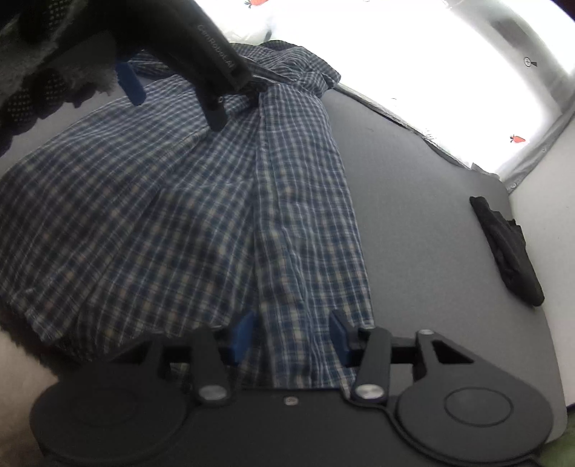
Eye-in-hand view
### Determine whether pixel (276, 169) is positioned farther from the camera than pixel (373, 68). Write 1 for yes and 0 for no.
0

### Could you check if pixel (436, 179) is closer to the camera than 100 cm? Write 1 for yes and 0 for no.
1

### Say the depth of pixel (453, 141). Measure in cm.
The distance from the camera to pixel (453, 141) is 64.3 cm.

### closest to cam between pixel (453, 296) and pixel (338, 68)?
Of pixel (453, 296) and pixel (338, 68), the camera is closer to pixel (453, 296).

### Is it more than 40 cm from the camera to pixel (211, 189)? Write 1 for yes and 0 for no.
0

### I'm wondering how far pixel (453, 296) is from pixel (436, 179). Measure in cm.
A string stretched from pixel (436, 179) to pixel (453, 296) would measure 32.3 cm.

